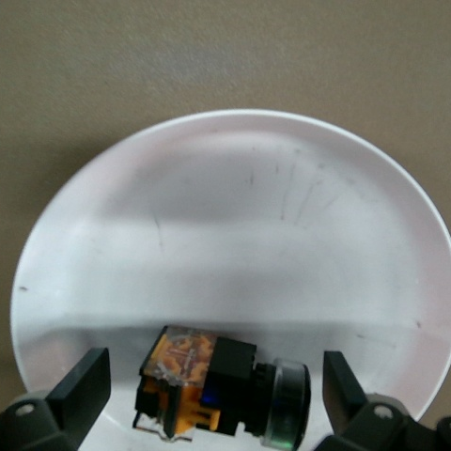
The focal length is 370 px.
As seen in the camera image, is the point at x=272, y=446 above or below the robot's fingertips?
The point at x=272, y=446 appears below the robot's fingertips in the camera image.

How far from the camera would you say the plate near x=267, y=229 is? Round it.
16 cm from the camera.

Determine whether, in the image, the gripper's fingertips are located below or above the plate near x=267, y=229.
The gripper's fingertips appear below the plate near x=267, y=229 in the image.

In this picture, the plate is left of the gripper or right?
Right for the plate.

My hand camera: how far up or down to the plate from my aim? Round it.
Offset is 6 cm up.

